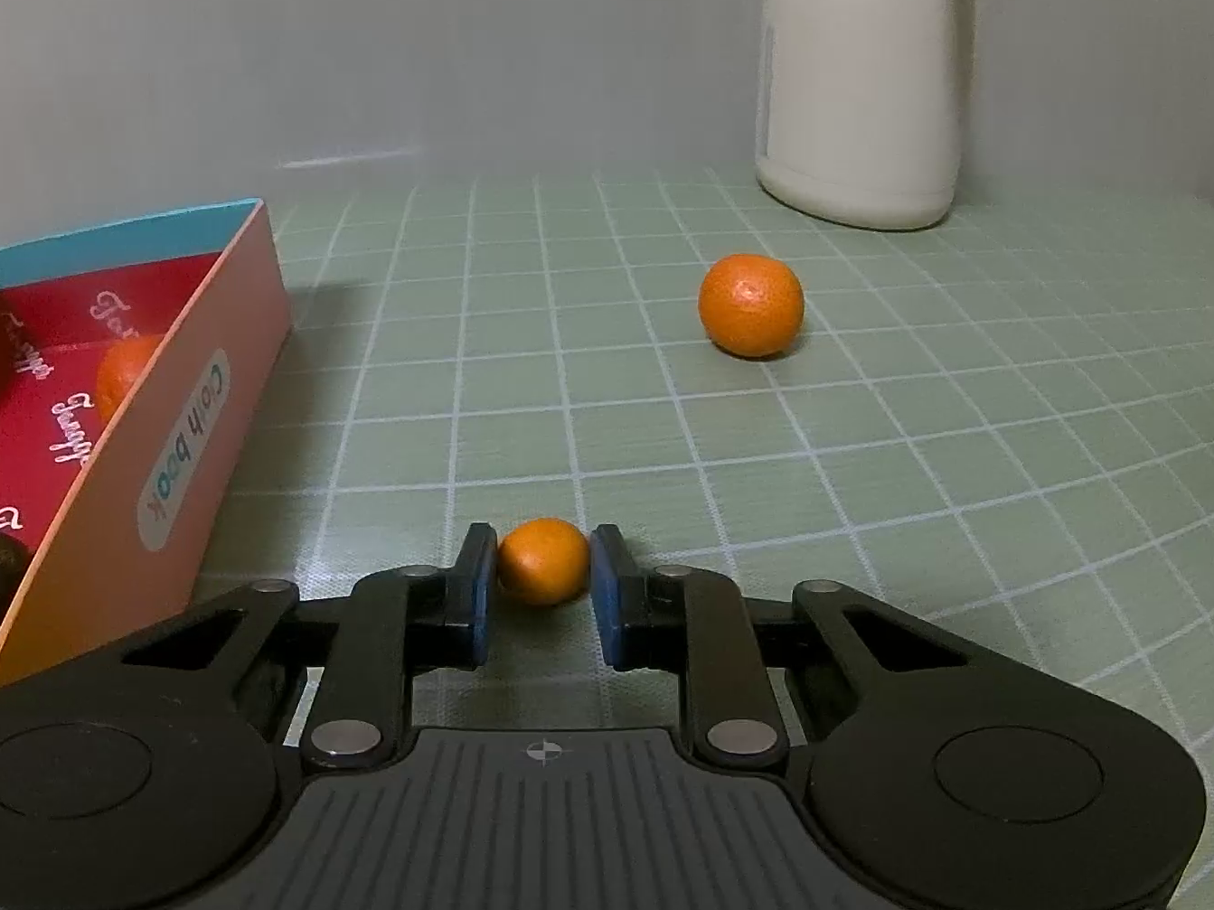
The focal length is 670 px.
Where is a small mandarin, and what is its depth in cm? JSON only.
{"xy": [542, 558], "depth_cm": 14.3}
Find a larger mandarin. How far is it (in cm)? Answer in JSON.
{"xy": [750, 304], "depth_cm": 22.3}
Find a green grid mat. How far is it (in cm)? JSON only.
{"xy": [907, 478], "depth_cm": 18.4}
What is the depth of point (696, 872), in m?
0.04
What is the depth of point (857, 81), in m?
0.29
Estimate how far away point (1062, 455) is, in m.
0.18
